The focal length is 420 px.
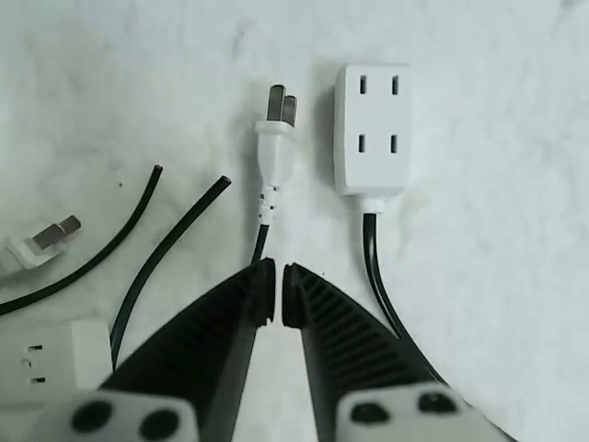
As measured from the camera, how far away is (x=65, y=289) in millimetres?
183

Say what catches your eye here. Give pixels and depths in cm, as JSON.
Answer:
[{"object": "small white socket", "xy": [41, 360], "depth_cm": 16.1}, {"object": "white four-slot outlet block", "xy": [370, 129], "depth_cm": 15.5}]

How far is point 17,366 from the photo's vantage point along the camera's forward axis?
0.531 feet

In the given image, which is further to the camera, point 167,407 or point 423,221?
point 423,221

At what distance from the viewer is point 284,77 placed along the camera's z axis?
17.8 cm

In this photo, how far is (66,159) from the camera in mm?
183

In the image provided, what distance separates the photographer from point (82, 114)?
0.18 meters

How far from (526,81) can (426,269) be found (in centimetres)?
8.7

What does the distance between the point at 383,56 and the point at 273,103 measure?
5.3 cm

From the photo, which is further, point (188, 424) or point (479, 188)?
point (479, 188)

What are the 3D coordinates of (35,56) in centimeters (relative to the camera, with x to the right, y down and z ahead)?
(-11.2, -7.0, 18.5)

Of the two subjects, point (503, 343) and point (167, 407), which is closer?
point (167, 407)

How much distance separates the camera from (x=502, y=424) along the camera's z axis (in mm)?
170

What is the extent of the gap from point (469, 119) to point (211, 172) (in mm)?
110

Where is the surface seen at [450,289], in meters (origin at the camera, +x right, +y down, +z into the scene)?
(0.066, 0.030, 0.172)

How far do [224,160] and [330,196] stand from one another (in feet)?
0.16

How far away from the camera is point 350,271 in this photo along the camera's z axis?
0.575 feet

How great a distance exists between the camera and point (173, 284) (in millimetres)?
180
